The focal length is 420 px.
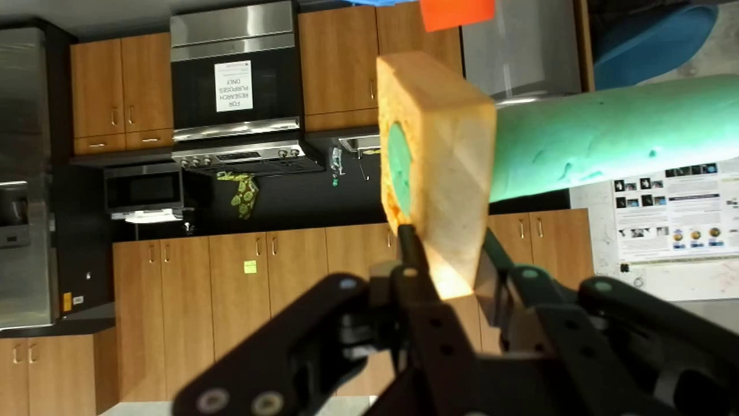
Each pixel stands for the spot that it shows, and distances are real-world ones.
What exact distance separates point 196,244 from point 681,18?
2995mm

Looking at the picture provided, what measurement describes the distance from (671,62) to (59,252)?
3751 millimetres

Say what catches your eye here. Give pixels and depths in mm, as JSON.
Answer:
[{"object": "cylinder", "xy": [606, 136], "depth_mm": 151}]

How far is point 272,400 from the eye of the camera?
8.2 centimetres

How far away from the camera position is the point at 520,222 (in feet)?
7.95

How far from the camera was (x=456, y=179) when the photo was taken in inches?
5.41

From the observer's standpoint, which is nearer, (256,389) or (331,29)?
(256,389)

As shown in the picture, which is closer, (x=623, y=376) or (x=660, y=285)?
(x=623, y=376)

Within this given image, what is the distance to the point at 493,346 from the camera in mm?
2332

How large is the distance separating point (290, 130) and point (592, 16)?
5.917 feet

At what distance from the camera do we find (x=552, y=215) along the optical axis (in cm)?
239.2

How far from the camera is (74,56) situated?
2.87m

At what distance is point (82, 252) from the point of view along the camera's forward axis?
2.81 metres

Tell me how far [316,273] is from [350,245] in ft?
0.90

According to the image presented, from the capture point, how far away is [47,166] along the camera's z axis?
2637 mm

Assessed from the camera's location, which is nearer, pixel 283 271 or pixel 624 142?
pixel 624 142

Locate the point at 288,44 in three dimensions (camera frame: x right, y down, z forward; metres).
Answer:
(-0.461, -0.920, 2.378)

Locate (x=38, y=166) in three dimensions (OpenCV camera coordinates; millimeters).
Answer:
(-2076, -267, 2656)
